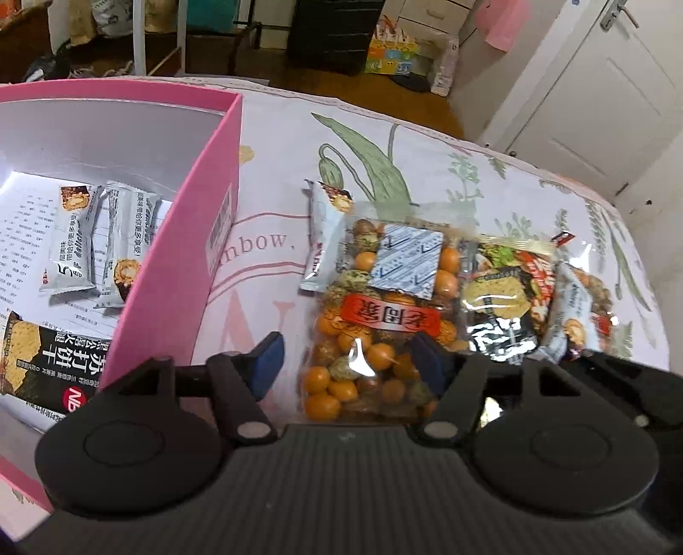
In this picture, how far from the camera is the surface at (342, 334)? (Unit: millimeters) It's roughly 172 millimeters from the lens.
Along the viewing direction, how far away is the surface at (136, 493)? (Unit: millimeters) Looks like 36 millimeters.
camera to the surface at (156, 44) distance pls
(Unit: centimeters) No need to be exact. About 91 centimeters.
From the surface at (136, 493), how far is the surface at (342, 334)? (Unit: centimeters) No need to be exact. Estimated: 14 centimeters.
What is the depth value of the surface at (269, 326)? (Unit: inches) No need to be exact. Looks like 8 inches.
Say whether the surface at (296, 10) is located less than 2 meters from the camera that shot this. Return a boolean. True
